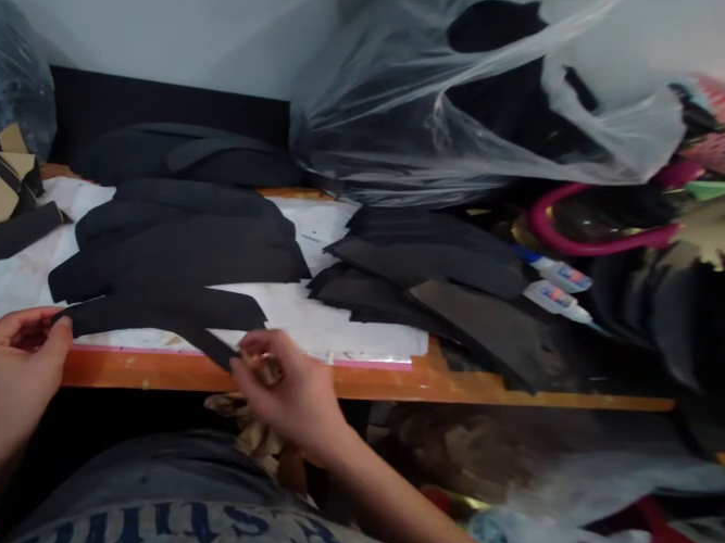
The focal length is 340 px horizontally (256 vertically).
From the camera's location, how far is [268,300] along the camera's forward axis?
39.3 centimetres

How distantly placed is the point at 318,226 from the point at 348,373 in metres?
0.247

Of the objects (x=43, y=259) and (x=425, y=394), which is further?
(x=425, y=394)

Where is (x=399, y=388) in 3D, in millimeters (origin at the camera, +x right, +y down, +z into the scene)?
(39, 172, 413)

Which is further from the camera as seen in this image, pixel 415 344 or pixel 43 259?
pixel 415 344

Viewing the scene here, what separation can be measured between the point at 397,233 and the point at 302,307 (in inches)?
6.80

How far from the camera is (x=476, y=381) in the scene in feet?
1.556

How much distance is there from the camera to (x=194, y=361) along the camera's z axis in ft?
1.033

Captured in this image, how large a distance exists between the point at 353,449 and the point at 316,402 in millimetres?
59

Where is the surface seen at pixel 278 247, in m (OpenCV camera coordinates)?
(-0.094, -0.039, 0.404)

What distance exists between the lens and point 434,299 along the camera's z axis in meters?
0.436

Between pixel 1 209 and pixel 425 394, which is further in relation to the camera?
pixel 425 394

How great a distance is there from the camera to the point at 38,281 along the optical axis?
0.879 ft

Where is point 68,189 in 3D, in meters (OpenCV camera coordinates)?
(-0.340, -0.139, 0.330)

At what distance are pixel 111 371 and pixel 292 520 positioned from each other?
0.221m

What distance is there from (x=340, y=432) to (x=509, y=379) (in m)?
0.291

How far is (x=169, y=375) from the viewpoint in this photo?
29.5 centimetres

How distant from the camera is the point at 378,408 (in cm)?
129.9

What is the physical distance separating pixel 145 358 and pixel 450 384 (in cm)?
34.9

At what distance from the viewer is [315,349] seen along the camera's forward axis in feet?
1.284

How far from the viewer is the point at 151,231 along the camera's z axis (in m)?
0.318
